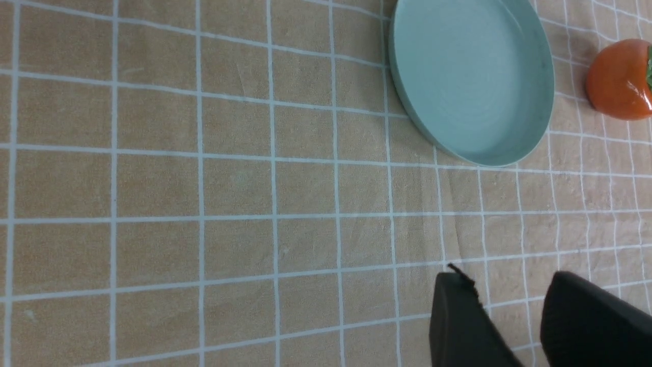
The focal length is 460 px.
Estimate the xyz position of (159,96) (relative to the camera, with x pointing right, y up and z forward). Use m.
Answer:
(-0.102, 0.056, 0.278)

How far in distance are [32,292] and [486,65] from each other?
0.384 metres

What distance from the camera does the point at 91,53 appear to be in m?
0.261

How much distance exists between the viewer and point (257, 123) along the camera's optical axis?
12.09 inches

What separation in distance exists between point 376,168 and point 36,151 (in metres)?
0.218

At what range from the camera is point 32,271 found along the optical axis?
239 millimetres

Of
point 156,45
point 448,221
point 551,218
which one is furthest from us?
point 551,218

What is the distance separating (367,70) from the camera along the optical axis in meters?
0.354

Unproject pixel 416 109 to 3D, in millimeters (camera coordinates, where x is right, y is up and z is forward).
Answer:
(67, 61, 353)

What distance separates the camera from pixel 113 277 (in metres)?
0.257

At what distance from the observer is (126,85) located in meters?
0.269

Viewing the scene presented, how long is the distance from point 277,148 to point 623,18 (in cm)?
48.1

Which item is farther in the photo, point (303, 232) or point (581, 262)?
point (581, 262)

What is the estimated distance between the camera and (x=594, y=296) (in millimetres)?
99

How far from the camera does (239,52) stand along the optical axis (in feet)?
1.000

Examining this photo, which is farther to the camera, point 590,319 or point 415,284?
point 415,284

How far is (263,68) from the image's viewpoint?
1.025 ft

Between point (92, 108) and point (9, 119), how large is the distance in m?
0.040

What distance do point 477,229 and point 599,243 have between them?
173 millimetres

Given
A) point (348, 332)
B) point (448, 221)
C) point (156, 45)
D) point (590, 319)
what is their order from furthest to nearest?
point (448, 221)
point (348, 332)
point (156, 45)
point (590, 319)

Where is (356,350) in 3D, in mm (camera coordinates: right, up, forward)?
(20, -115, 328)

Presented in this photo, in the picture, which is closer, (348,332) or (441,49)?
(348,332)

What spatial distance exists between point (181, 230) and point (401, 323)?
17.8 cm
